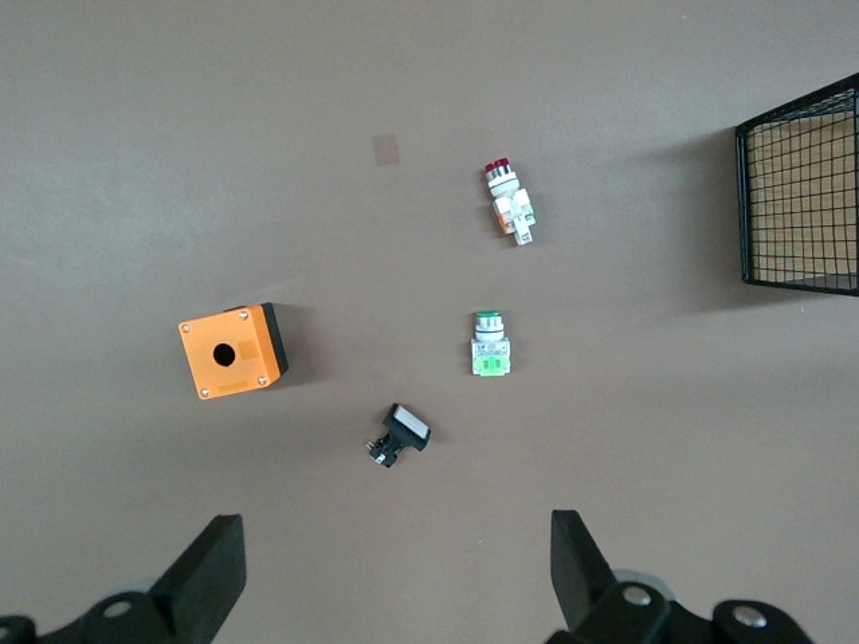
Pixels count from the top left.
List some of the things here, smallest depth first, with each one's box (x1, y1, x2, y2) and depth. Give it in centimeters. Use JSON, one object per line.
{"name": "orange box", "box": [179, 303, 289, 400], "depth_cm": 48.9}
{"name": "black wire basket", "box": [736, 74, 859, 295], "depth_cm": 50.2}

